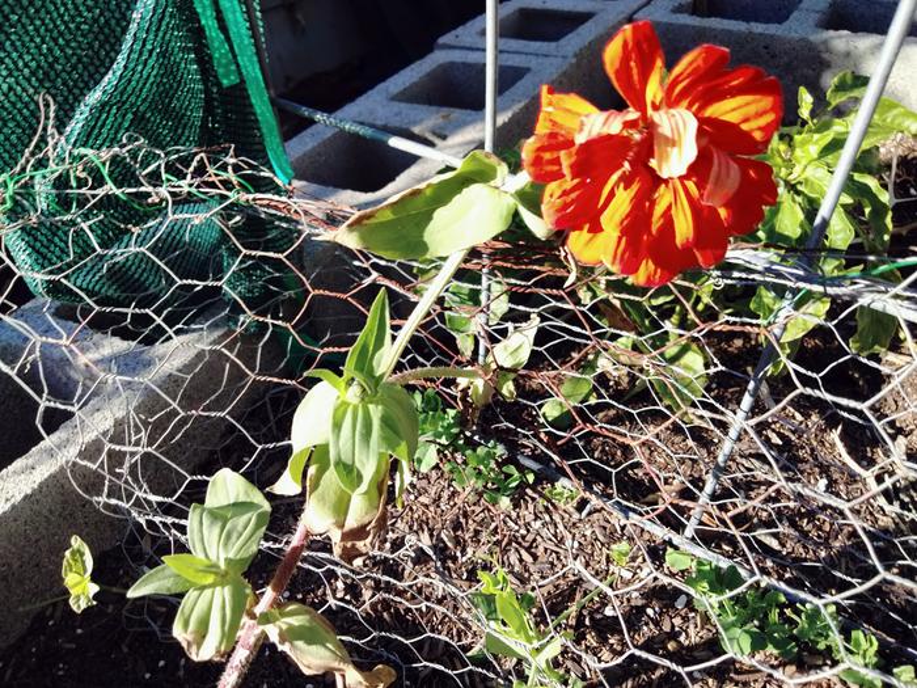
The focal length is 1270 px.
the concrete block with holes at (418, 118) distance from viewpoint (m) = 1.352
